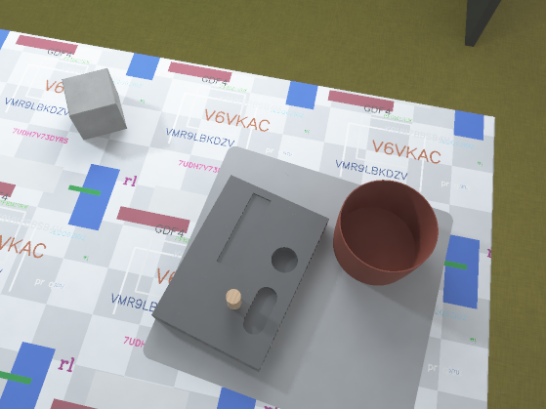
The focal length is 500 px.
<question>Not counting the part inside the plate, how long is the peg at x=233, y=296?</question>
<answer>30 millimeters</answer>
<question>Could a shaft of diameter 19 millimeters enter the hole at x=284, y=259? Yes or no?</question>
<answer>yes</answer>
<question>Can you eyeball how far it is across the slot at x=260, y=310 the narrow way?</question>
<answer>23 millimeters</answer>
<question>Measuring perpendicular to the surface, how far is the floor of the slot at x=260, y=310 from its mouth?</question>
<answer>7 millimeters</answer>
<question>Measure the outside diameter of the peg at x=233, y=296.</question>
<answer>16 millimeters</answer>
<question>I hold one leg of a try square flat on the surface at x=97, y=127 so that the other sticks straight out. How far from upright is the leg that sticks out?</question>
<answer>90 degrees</answer>
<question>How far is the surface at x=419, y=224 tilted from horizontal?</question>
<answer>87 degrees</answer>
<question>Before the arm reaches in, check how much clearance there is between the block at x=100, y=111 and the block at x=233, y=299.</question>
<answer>158 millimeters</answer>
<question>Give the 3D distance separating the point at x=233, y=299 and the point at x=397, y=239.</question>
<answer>214 millimeters</answer>
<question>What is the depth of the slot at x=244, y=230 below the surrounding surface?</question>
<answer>3 millimeters</answer>
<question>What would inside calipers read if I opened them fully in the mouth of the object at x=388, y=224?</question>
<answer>103 millimeters</answer>
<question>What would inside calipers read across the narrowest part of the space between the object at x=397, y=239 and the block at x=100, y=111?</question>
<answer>295 millimeters</answer>
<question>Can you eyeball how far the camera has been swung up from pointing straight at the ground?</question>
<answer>23 degrees</answer>
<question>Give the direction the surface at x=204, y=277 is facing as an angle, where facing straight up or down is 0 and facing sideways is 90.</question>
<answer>0 degrees</answer>
